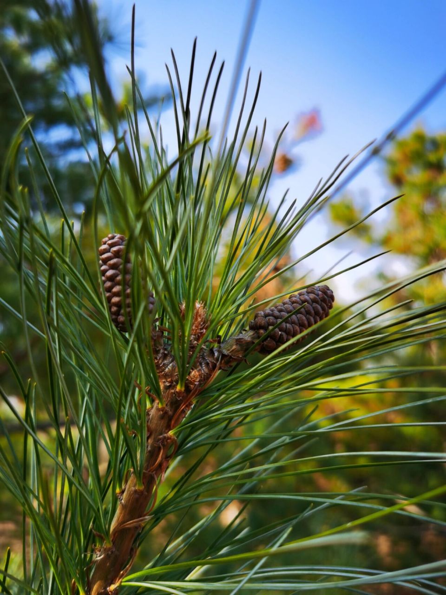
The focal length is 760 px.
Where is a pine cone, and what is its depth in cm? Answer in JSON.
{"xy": [116, 280], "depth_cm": 22.5}
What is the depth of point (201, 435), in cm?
24.2
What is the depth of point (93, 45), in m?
0.13
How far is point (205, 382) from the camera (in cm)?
23.5
